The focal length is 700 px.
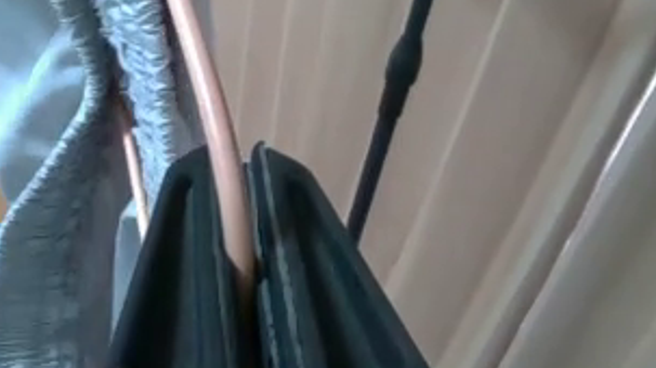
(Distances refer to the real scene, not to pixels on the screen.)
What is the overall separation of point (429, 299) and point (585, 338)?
271mm

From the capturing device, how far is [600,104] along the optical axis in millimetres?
862

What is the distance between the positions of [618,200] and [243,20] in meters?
0.799

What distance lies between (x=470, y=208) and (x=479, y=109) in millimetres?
149

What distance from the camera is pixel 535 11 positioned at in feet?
2.871

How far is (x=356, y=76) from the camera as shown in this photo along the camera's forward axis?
120.4 centimetres

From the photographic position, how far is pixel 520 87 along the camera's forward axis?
0.925 m

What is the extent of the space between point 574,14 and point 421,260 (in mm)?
478

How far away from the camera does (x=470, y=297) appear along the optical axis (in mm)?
1120

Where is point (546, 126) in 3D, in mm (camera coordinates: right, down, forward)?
(259, -69, 924)

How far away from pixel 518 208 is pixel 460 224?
0.357 feet

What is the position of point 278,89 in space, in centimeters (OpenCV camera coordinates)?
(-10.0, -18.4, 138.6)

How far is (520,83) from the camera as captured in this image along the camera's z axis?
924mm

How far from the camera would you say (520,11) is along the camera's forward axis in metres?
0.894

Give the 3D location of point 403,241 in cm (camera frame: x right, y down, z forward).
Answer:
(12.4, 9.8, 124.9)

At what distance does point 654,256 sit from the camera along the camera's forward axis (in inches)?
34.09

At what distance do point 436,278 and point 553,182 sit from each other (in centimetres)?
29.2

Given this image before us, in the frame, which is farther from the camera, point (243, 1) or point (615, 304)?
point (243, 1)

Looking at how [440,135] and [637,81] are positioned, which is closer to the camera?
[637,81]

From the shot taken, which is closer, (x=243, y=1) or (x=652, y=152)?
(x=652, y=152)

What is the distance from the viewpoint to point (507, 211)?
1.009 m
